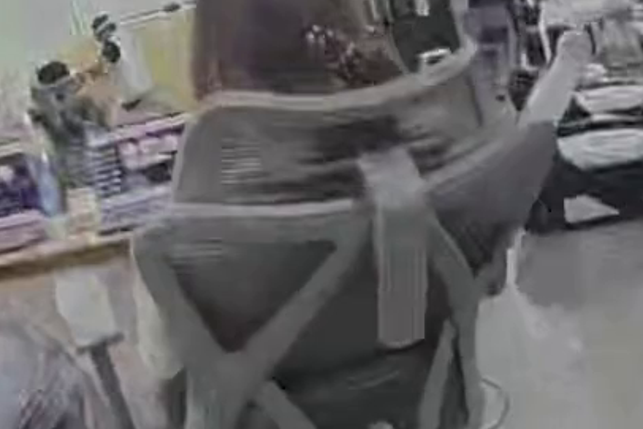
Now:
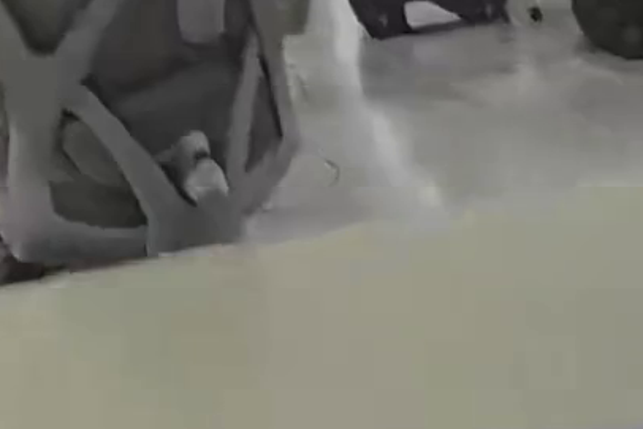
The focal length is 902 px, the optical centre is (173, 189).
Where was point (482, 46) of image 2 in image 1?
[641, 242]
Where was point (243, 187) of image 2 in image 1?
out of view
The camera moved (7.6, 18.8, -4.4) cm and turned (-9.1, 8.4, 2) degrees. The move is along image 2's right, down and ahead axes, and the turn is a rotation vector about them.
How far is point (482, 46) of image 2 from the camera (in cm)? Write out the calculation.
Same point in image 1: (641, 242)
Lens distortion: too large to triangulate
Depth ≈ 328.8 cm
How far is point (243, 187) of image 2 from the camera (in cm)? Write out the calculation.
Same point in image 1: out of view, so can't triangulate
Depth ≈ 128.9 cm
